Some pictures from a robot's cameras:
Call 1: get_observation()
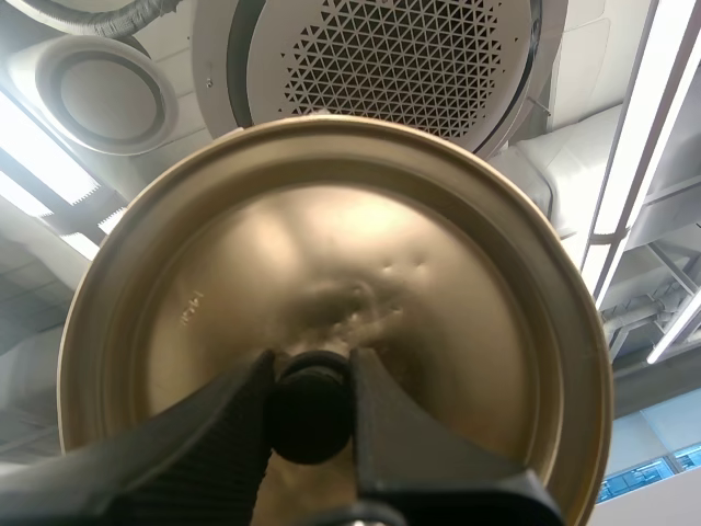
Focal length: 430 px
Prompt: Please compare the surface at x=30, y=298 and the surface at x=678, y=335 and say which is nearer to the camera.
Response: surface at x=30, y=298

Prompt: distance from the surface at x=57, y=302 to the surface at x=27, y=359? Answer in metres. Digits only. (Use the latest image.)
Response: 0.32

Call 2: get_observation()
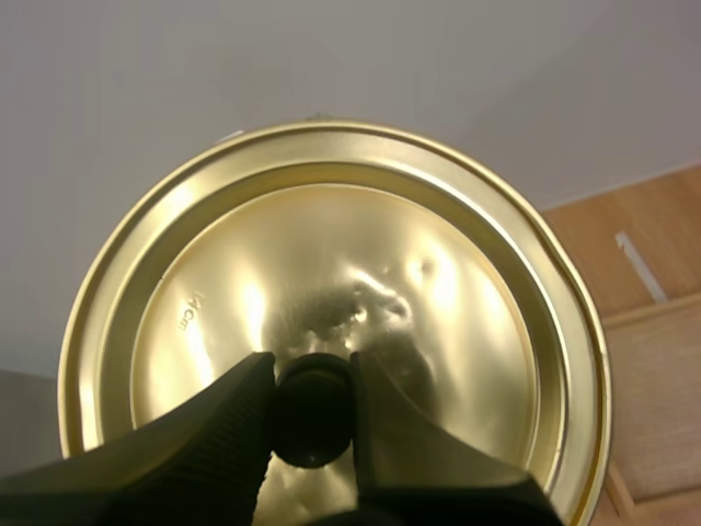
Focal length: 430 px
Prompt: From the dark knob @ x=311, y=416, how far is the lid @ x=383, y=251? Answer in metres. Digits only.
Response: 0.06

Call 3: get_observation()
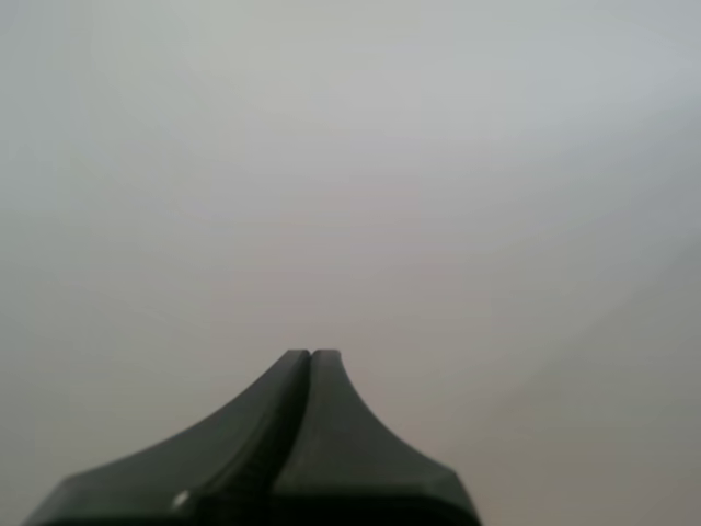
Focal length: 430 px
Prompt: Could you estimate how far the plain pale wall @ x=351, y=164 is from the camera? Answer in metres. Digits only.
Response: 0.48

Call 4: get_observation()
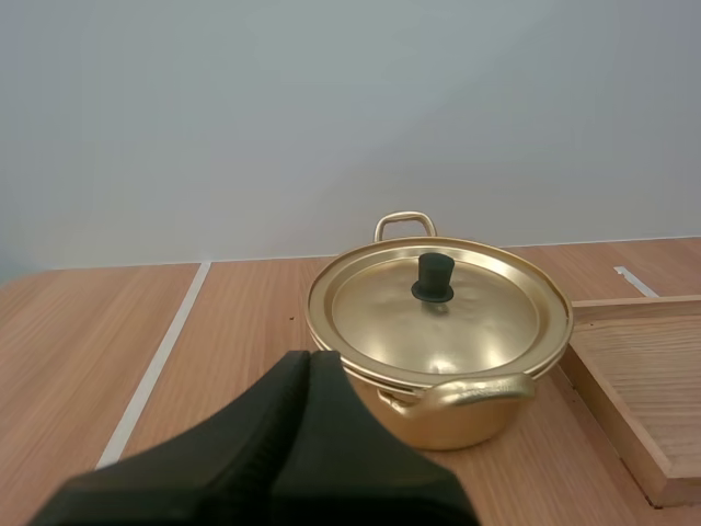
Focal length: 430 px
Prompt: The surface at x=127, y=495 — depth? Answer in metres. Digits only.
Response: 0.05

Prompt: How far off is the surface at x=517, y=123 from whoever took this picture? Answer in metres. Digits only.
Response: 0.42

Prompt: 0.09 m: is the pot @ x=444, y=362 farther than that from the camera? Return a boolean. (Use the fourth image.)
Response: true

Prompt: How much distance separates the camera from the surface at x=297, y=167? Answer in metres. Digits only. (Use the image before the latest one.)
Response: 0.47

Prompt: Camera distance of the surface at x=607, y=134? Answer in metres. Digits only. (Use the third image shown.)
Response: 0.49

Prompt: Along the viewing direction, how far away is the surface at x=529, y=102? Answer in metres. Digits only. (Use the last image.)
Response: 0.41

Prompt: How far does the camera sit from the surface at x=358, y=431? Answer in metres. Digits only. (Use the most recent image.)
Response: 0.08

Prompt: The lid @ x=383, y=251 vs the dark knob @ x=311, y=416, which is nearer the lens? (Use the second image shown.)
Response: dark knob

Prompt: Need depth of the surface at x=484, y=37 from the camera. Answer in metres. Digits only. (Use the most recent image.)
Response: 0.38

